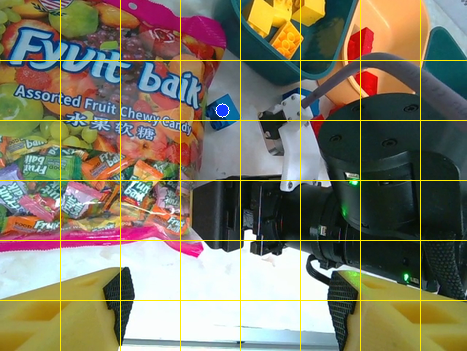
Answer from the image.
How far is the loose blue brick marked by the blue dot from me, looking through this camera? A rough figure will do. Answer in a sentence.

The depth at the loose blue brick marked by the blue dot is 318 millimeters.

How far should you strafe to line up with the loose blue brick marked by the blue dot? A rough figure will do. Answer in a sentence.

The TCP must translate sideways to align with the loose blue brick marked by the blue dot, by 9 millimeters to the left.

